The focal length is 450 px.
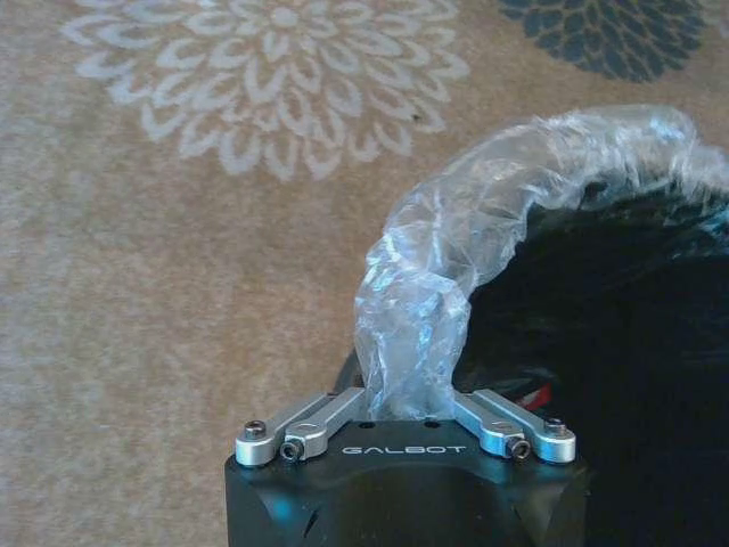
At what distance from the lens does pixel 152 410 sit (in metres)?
0.364

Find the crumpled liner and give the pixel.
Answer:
(456, 252)

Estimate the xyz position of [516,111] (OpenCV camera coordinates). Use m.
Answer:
(0.188, -0.210, 0.557)

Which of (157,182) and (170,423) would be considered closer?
(170,423)

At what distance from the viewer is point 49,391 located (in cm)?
35.3

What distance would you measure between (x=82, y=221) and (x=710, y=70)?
0.848 m

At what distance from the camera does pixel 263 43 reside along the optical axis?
1.673 feet

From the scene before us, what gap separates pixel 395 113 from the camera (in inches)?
20.27

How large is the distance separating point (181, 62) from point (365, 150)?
0.219 metres

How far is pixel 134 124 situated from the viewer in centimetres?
44.5

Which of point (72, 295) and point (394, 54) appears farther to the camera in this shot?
point (394, 54)

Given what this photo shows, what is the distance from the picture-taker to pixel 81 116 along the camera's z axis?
0.435 m

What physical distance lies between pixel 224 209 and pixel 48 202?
15.4 cm

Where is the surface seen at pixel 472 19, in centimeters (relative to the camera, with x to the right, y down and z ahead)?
(14.1, -34.6, 59.3)

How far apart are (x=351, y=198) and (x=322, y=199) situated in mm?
30

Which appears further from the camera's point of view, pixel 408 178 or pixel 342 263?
pixel 408 178

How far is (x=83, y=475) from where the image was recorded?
340 millimetres

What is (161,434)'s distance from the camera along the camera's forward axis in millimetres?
360
